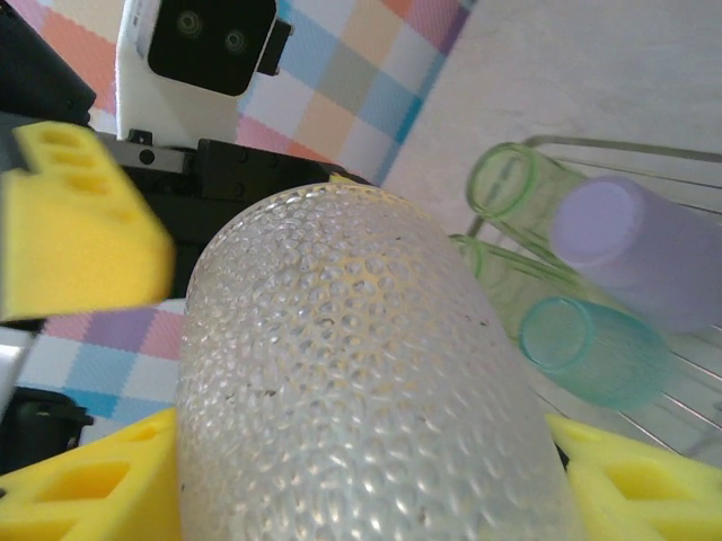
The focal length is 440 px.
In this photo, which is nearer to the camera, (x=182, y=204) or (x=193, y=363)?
(x=193, y=363)

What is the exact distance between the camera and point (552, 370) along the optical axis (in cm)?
30.0

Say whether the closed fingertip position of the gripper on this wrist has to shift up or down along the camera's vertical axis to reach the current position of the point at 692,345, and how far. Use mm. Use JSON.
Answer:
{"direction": "down", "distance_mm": 22}

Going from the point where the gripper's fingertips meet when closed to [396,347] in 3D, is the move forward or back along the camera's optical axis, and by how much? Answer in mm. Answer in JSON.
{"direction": "back", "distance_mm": 25}

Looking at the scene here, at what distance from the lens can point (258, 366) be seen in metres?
0.070

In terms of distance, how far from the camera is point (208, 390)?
0.239 ft

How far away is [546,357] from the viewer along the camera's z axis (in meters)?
0.304

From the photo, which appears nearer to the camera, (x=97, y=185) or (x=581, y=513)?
(x=581, y=513)

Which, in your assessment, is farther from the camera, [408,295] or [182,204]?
[182,204]

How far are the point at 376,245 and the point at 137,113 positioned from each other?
13.9 centimetres

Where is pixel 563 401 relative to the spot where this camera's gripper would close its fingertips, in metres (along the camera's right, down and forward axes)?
(0.191, 0.085, 0.315)

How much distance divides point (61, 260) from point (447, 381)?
0.085m

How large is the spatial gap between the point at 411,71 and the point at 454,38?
4.13 inches

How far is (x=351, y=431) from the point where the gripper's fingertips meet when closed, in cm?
3.5

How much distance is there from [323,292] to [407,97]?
797 millimetres

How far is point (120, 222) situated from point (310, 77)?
682 mm

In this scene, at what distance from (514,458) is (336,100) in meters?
0.749

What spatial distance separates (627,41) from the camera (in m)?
0.471

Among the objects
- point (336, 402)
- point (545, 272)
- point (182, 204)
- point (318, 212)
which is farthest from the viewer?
point (545, 272)

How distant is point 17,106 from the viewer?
187mm

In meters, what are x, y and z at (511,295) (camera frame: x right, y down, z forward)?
(0.120, 0.018, 0.341)

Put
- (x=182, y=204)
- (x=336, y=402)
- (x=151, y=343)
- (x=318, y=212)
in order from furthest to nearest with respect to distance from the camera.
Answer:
1. (x=151, y=343)
2. (x=182, y=204)
3. (x=318, y=212)
4. (x=336, y=402)

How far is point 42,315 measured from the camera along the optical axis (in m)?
0.099

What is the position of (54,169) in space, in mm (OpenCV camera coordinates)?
(-69, -24, 101)

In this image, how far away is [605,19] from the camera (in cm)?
50.2

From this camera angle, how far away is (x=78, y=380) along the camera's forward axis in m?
0.707

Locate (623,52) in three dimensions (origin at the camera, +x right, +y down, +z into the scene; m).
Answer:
(0.287, -0.236, 0.471)
